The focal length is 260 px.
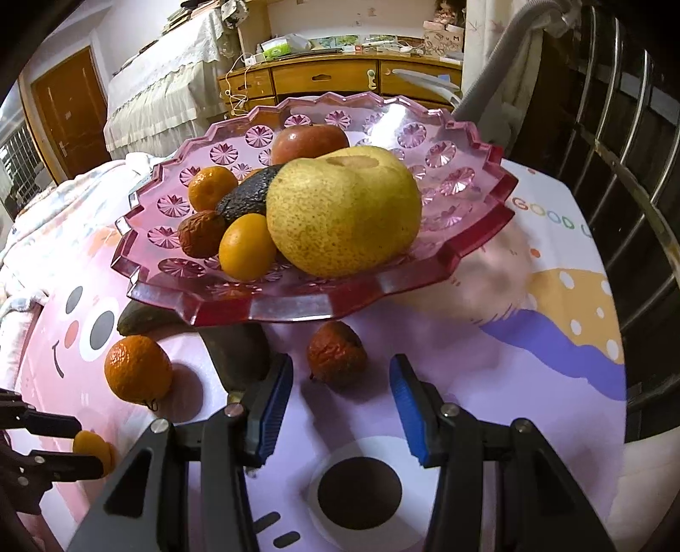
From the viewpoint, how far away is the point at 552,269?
159 mm

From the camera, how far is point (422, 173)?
7.34 inches

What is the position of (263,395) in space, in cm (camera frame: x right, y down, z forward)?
(-2.8, 3.7, 8.5)

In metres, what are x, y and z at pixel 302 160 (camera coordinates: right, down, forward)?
(-0.016, -0.055, 0.098)

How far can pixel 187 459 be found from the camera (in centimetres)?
6.1

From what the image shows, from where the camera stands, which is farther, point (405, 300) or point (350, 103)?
point (350, 103)

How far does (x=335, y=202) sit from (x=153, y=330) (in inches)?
6.50

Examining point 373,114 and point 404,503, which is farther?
point 373,114

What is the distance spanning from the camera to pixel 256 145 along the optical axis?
0.23 meters

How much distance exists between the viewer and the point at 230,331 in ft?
0.41

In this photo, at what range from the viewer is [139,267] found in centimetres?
9.9

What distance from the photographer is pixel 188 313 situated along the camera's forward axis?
0.258 ft

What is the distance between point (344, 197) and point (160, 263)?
0.11 metres

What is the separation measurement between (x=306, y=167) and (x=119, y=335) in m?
0.20

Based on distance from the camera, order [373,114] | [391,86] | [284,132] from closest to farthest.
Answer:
[284,132] → [373,114] → [391,86]

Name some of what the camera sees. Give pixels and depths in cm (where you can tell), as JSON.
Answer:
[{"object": "shrivelled red fruit", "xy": [336, 353], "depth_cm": 11.2}, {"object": "pear", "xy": [344, 209], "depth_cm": 8.5}, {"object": "pink glass dish", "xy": [297, 306]}]

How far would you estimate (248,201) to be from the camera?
0.14 meters

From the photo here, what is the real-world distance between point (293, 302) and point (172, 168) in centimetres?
20.4
